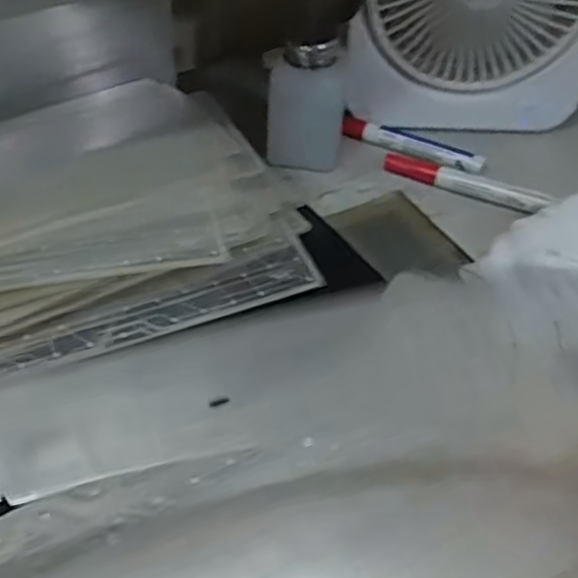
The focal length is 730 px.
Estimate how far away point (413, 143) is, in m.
0.574
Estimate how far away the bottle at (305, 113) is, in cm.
54.4
